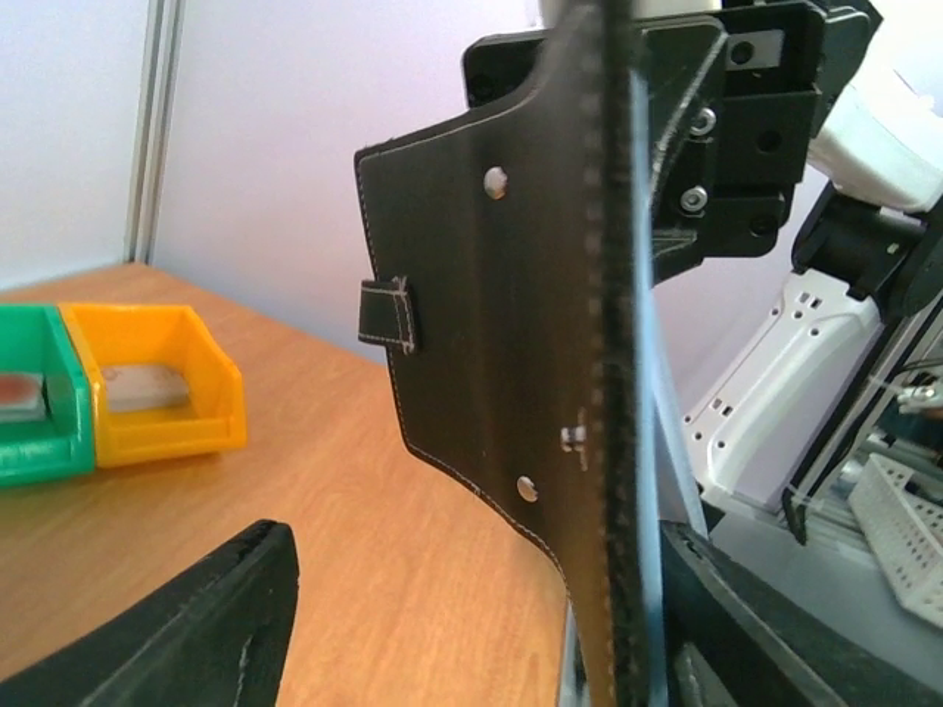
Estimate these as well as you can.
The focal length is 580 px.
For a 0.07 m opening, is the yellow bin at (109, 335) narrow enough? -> no
